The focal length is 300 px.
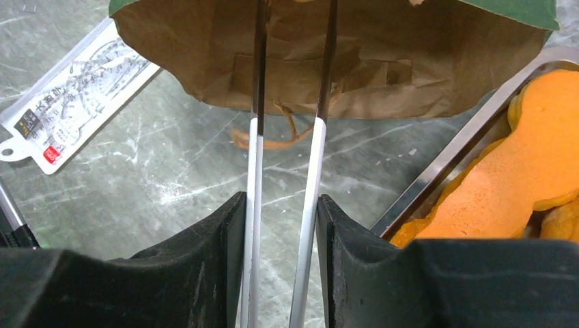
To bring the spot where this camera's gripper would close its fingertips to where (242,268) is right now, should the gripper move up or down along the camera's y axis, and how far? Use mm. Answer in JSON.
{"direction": "down", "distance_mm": 26}

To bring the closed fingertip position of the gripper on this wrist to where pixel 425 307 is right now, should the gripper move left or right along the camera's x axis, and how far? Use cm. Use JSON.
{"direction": "right", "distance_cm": 2.1}

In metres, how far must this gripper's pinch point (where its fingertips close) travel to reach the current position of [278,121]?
0.128

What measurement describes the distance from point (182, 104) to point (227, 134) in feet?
0.171

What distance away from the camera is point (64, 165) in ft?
0.908

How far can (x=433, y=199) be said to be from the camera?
24.5cm

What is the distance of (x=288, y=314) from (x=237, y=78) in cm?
20.3

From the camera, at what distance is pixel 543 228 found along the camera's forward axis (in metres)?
0.210

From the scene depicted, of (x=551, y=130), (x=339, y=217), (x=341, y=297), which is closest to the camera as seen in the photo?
(x=341, y=297)

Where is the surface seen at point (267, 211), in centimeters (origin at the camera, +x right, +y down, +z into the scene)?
(-2.4, 4.2, 25.7)

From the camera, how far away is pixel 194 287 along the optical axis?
67 millimetres

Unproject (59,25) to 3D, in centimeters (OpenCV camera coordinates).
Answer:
(-23.6, -13.7, 29.3)

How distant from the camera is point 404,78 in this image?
0.239 meters

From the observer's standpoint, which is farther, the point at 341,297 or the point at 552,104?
the point at 552,104

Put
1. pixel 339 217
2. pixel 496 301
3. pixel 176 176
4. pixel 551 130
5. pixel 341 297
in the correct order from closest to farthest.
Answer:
pixel 496 301
pixel 341 297
pixel 339 217
pixel 551 130
pixel 176 176

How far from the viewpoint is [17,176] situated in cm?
28.0

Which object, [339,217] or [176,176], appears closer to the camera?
[339,217]

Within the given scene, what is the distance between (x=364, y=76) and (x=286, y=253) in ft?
0.532

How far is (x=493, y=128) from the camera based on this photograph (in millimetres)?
246

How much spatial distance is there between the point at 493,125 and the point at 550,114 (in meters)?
0.038

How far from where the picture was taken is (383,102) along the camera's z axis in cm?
24.6

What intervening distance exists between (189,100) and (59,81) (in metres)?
0.132

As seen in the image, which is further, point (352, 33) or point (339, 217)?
point (352, 33)

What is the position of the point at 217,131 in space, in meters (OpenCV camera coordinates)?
(-0.070, -0.028, 0.268)

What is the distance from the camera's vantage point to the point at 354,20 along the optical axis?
0.786ft

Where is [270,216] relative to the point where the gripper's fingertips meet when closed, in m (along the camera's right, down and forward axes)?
(-0.015, 0.028, 0.107)

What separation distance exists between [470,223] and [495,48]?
0.118 meters
